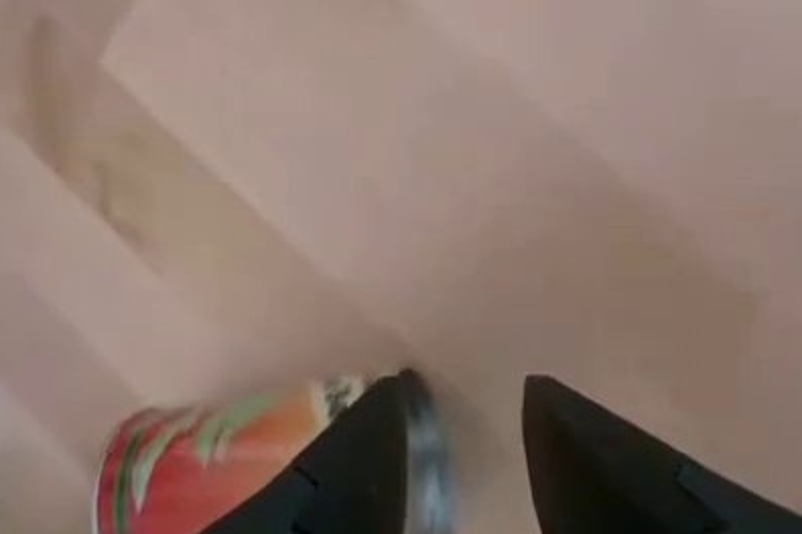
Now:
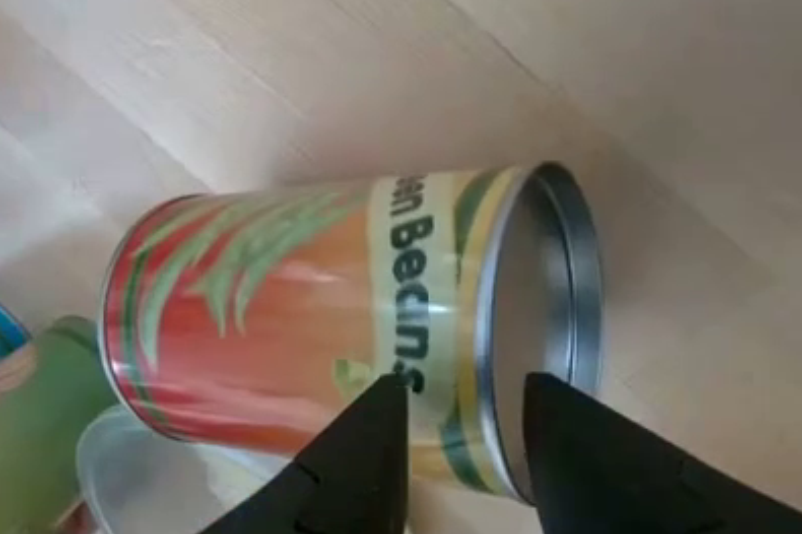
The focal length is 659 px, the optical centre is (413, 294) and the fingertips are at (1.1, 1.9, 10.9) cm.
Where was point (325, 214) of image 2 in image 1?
[276, 398]
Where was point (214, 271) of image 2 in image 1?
[198, 436]
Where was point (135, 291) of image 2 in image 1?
[130, 459]
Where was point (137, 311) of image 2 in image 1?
[131, 472]
